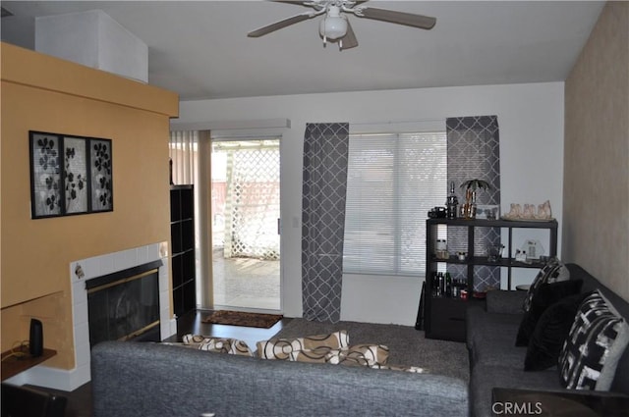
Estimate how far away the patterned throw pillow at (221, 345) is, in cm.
219.1
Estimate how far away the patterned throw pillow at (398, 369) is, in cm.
196.6
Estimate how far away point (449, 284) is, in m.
4.79
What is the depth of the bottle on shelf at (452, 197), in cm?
480.9
